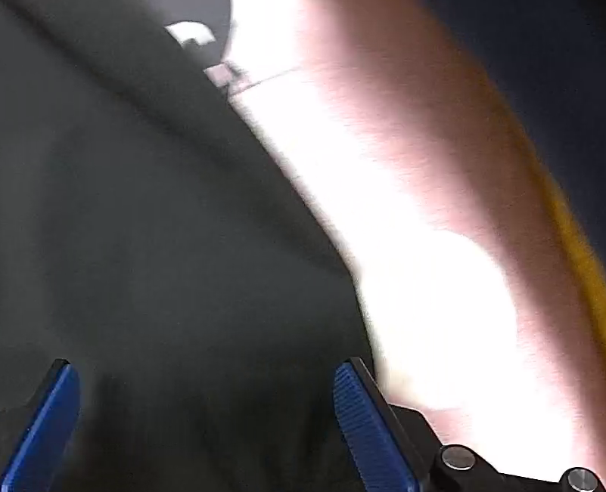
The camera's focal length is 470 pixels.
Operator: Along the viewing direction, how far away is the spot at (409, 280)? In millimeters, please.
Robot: Somewhere near 209 mm.
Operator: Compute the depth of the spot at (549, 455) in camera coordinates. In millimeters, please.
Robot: Estimated at 215 mm.
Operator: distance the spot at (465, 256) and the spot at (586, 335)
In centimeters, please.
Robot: About 9.2 cm.
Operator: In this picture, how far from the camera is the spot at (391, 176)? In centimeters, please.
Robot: Looks like 21.2 cm.
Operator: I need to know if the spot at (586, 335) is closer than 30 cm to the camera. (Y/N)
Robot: Y.
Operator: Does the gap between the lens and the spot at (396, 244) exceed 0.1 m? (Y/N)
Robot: Y.
